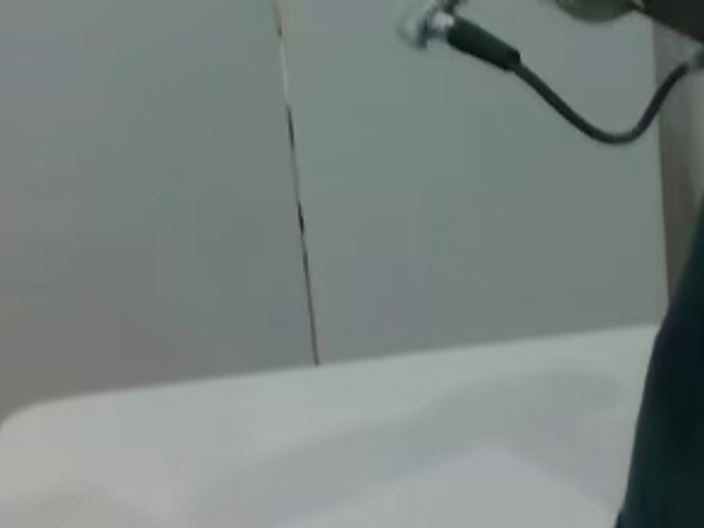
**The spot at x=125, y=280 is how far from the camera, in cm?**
That's 163.9 centimeters.

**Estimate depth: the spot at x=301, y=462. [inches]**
Depth: 25.5 inches.

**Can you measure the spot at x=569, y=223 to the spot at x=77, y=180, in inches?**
I get 21.5 inches.

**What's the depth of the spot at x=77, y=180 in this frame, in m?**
The spot at x=77, y=180 sits about 1.608 meters away.

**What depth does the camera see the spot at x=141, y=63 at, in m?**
I'd estimate 1.578 meters.

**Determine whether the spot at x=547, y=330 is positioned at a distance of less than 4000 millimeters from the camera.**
Yes

